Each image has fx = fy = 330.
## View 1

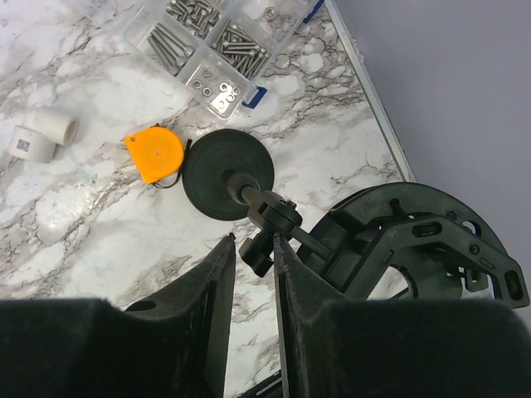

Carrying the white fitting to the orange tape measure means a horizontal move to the right in the frame.
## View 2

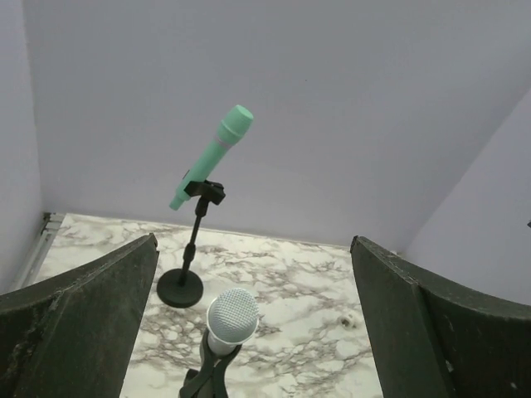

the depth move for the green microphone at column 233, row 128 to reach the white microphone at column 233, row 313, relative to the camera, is closer
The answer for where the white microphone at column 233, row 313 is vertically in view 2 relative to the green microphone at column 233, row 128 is down.
